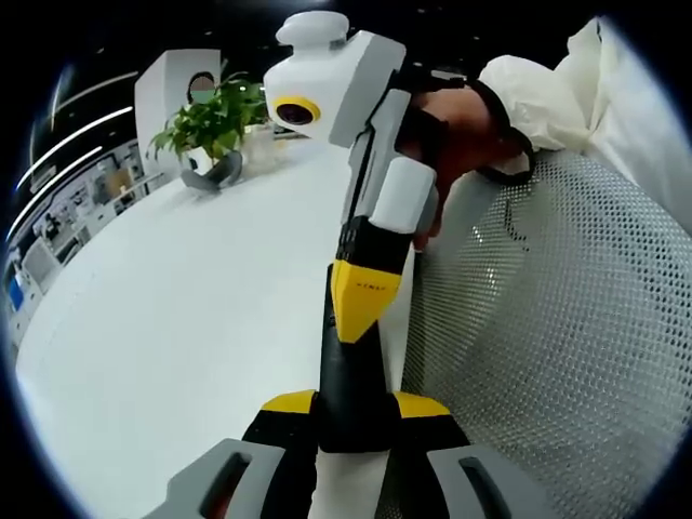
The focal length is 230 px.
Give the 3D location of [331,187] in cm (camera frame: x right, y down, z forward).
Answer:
(-5.0, -16.8, 40.1)

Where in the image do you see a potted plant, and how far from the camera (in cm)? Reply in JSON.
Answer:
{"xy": [211, 124], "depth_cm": 39.2}

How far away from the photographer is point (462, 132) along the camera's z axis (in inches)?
3.90

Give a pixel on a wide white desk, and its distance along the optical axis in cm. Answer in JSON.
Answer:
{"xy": [184, 314], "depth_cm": 16.9}

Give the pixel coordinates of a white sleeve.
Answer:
(562, 87)

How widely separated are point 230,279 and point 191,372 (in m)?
0.11

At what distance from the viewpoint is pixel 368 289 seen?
0.10 meters

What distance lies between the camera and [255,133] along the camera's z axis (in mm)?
460

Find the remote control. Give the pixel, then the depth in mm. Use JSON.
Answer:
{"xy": [351, 384], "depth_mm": 109}

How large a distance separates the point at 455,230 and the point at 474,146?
3.61 inches

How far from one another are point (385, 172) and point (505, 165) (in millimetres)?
111

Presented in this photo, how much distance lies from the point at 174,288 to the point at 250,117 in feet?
1.67

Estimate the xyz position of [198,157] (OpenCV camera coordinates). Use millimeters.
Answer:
(-454, -343, 463)

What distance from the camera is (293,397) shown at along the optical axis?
8.9cm

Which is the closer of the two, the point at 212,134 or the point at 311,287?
the point at 311,287

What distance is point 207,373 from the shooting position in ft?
0.42

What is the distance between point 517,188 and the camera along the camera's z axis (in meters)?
0.13

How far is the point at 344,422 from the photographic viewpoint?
0.09m

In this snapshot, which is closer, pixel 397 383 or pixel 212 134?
pixel 397 383

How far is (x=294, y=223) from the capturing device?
11.46 inches

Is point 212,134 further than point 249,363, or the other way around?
point 212,134
